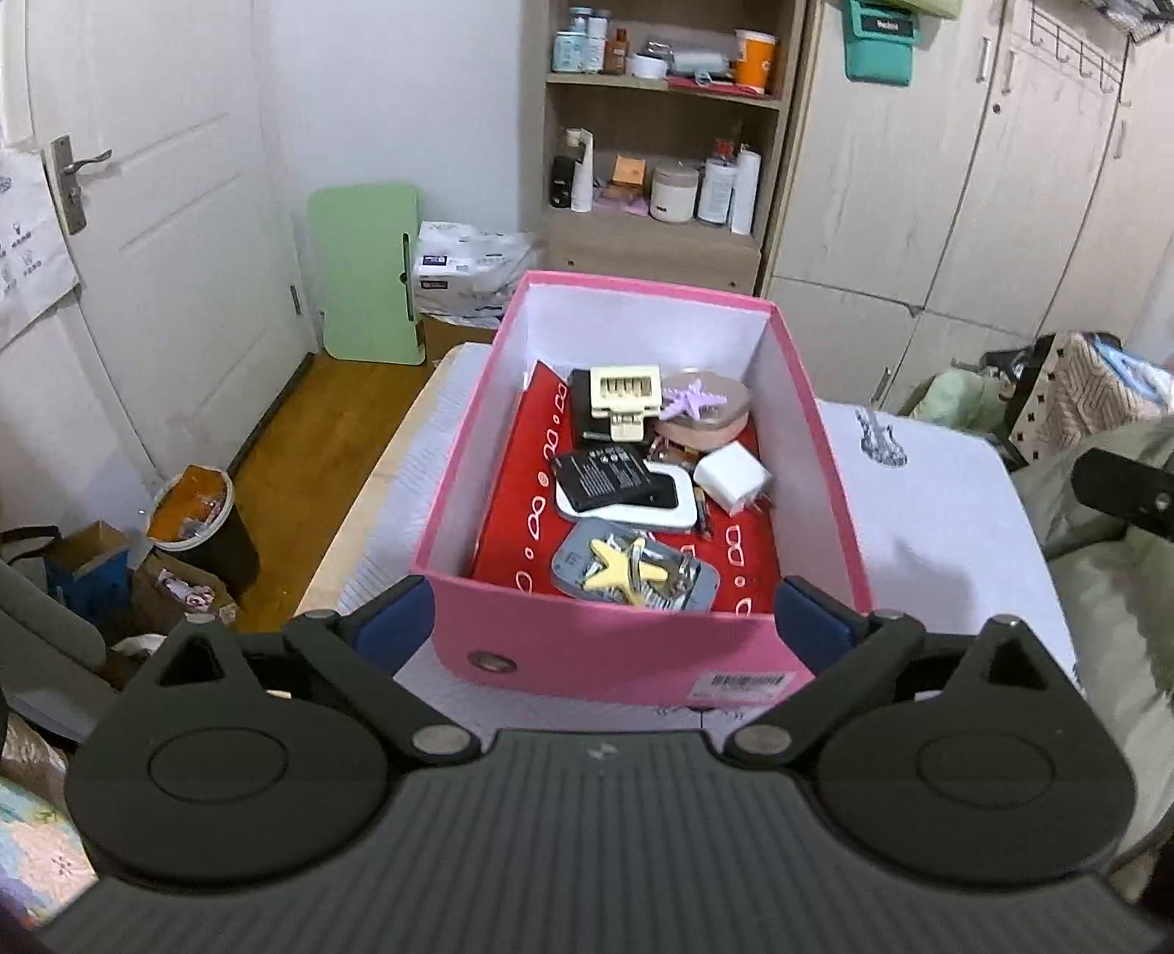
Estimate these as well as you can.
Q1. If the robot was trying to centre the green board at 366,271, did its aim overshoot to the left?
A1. no

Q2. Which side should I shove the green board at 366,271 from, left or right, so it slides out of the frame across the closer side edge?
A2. right

